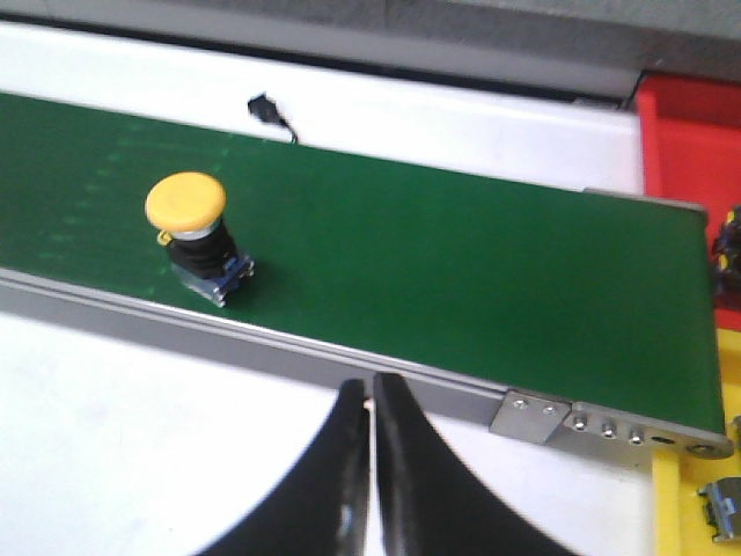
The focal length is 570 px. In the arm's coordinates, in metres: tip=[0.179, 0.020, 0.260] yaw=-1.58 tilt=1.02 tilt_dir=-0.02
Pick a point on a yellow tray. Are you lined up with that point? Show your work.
Yellow tray: pixel (683, 533)
Where the gripper would land if lowered straight down: below the picture
Offset right in the picture ~ 0.176 m
Offset up in the picture ~ 0.033 m
Picture right, in the arm's axes = (cos(yaw), sin(yaw)) = (cos(-1.58), sin(-1.58)) = (-0.009, -1.000)
Picture up, in the arm's axes = (-sin(yaw), cos(yaw)) = (1.000, -0.009)
Move = offset right * picture right + offset up * picture up = 0.176 * (-0.009, -1.000) + 0.033 * (1.000, -0.009) = (0.031, -0.176) m
Target = tip + move = (0.179, 0.020) + (0.031, -0.176) = (0.210, -0.156) m
Distance to move = sqrt(0.031**2 + (-0.176)**2) = 0.179 m
Lined up (within 0.02 m)? 0.179 >= 0.02, so no
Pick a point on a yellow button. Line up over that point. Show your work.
Yellow button: pixel (186, 202)
Where the gripper would land if lowered straight down: below the picture
Offset right in the picture ~ -0.086 m
Offset up in the picture ~ 0.141 m
Picture right, in the arm's axes = (cos(yaw), sin(yaw)) = (cos(-1.58), sin(-1.58)) = (-0.009, -1.000)
Picture up, in the arm's axes = (-sin(yaw), cos(yaw)) = (1.000, -0.009)
Move = offset right * picture right + offset up * picture up = -0.086 * (-0.009, -1.000) + 0.141 * (1.000, -0.009) = (0.142, 0.085) m
Target = tip + move = (0.179, 0.020) + (0.142, 0.085) = (0.321, 0.105) m
Distance to move = sqrt(0.142**2 + 0.085**2) = 0.165 m
Lined up before the move (within 0.02 m)? 0.165 >= 0.02, so no
